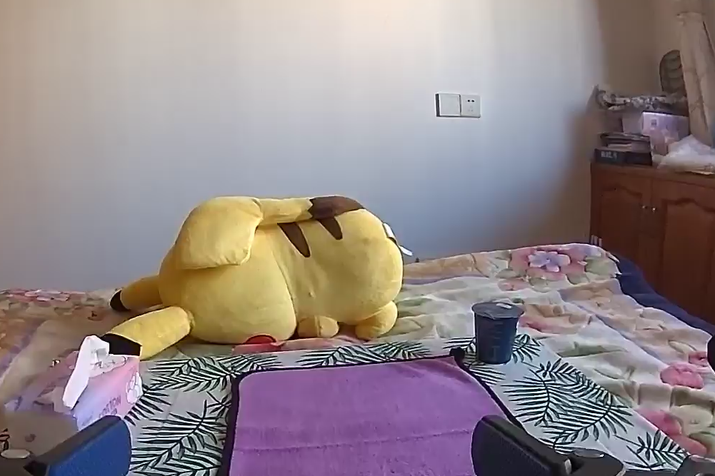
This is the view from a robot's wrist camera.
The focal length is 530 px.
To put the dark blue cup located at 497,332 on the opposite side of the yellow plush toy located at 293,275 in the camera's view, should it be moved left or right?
Left

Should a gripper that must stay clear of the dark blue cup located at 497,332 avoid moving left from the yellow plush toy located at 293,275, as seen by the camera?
No

